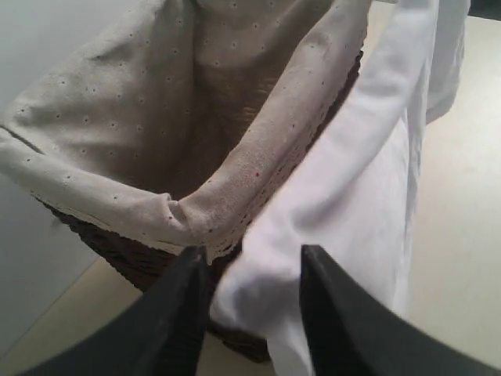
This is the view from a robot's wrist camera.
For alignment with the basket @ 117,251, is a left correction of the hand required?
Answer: Yes.
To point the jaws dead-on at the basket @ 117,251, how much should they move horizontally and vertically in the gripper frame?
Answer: The sideways and vertical offset from the gripper's axis to the basket @ 117,251 is 128 mm left and 132 mm down.
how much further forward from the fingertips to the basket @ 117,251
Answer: In the gripper's forward direction, the gap from the tips to the basket @ 117,251 measures 222 mm.
